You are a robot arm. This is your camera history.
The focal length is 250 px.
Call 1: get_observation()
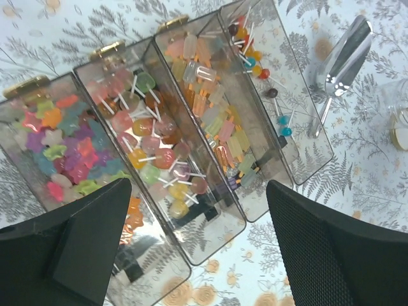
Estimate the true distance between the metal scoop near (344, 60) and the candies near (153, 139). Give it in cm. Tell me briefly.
roughly 29.9 cm
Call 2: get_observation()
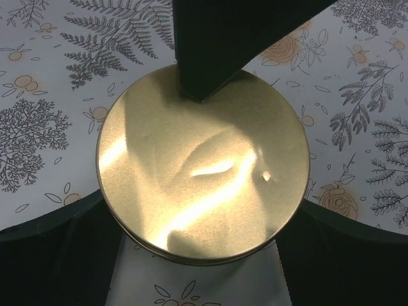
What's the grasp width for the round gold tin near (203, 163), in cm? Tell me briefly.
About 7.7 cm across.
